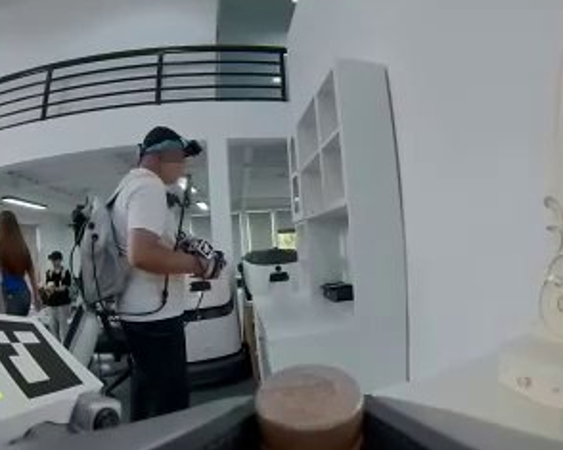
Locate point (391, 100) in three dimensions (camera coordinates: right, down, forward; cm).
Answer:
(46.8, -55.2, 116.4)

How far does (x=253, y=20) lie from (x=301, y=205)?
3804 mm

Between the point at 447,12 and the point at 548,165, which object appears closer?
the point at 548,165

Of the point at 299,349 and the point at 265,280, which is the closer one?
the point at 299,349

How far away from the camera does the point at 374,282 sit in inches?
43.70

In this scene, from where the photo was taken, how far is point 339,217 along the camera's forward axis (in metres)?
1.55

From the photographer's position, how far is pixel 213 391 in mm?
2160

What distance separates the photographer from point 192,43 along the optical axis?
372.6cm

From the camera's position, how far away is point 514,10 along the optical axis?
1.583ft

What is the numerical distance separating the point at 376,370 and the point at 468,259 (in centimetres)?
65.1

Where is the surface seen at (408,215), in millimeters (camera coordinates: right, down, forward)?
(512, -44, 1098)

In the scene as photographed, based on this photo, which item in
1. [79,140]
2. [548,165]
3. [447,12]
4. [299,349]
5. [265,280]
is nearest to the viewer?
[548,165]

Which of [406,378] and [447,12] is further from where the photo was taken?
[406,378]

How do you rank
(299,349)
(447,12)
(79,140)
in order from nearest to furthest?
1. (447,12)
2. (299,349)
3. (79,140)

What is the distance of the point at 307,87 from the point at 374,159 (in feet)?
5.72

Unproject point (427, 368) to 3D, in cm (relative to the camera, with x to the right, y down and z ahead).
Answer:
(57.1, 56.5, 96.5)

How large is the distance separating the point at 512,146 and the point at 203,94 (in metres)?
3.57

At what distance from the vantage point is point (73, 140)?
9.985 feet

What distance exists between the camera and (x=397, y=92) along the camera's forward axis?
1.11 meters

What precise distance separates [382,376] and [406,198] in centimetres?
77.8

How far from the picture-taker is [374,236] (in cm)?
112.2

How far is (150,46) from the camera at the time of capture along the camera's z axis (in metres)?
3.61

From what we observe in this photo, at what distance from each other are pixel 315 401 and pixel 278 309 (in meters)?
1.53
